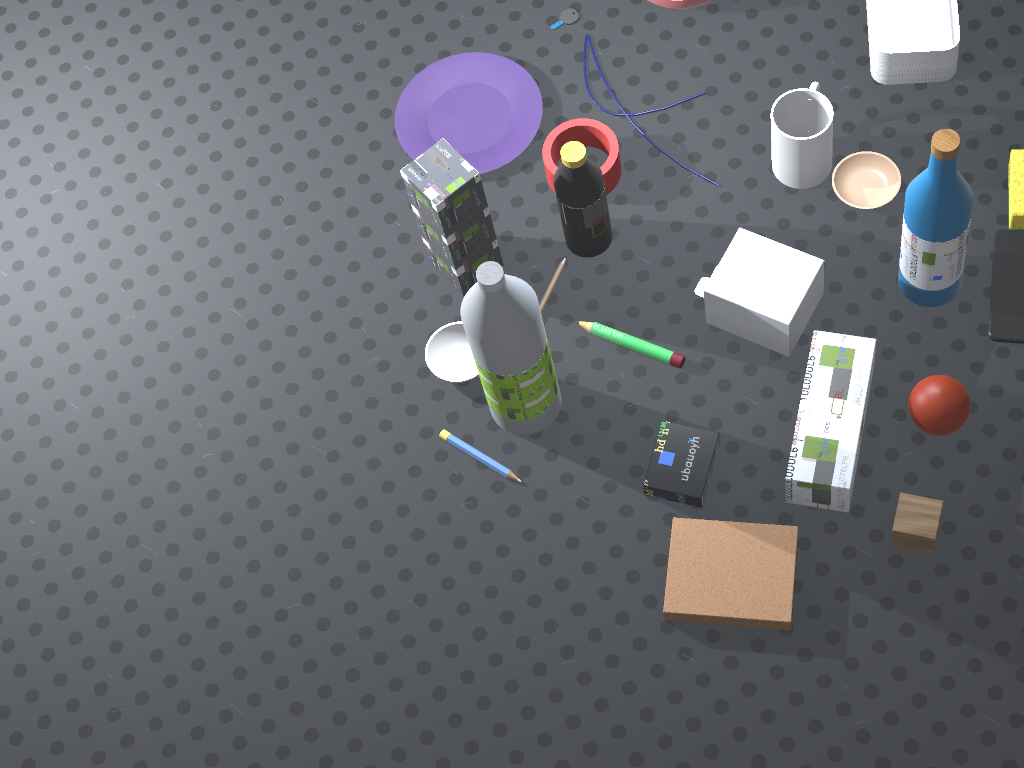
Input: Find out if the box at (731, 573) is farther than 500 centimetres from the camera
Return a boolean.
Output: false
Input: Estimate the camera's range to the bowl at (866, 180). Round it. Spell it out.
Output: two hundred forty-four centimetres
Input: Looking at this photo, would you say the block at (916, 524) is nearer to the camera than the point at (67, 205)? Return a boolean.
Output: true
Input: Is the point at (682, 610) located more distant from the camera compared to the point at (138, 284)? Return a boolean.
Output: false
